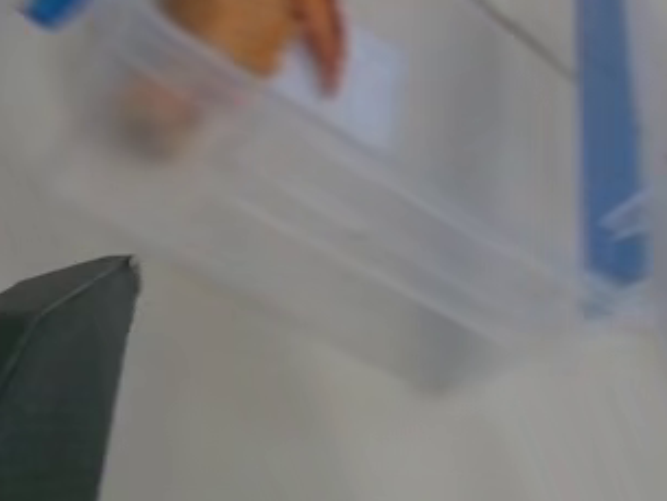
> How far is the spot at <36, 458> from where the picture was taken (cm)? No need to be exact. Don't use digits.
Seven centimetres.
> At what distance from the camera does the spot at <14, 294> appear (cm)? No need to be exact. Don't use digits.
Eight centimetres.
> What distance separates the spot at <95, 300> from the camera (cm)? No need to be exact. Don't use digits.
Nine centimetres.
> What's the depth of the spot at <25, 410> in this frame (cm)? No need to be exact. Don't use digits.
Seven centimetres.
